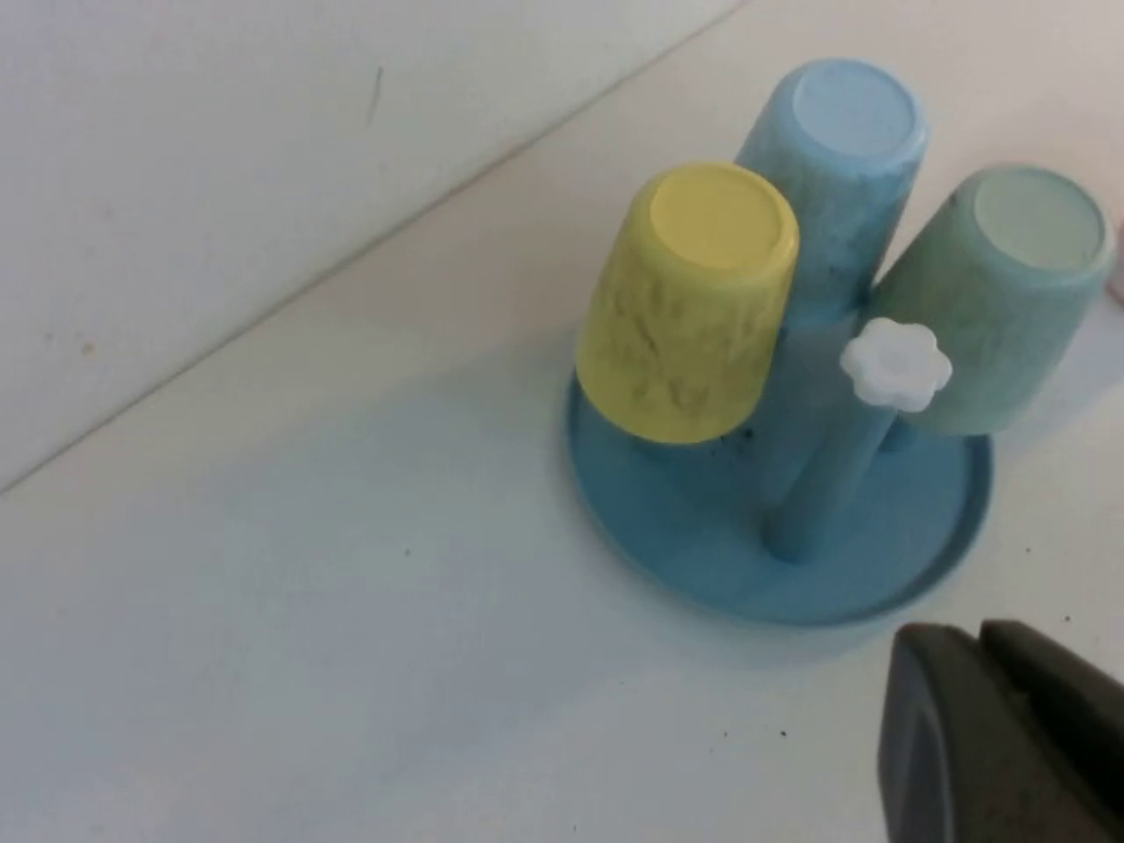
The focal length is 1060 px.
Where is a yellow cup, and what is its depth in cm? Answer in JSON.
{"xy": [677, 341], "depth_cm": 36.1}
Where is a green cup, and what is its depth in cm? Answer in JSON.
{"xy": [1005, 271], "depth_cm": 35.0}
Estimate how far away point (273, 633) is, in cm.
44.1
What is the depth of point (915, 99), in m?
0.375
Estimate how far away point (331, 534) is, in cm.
46.2
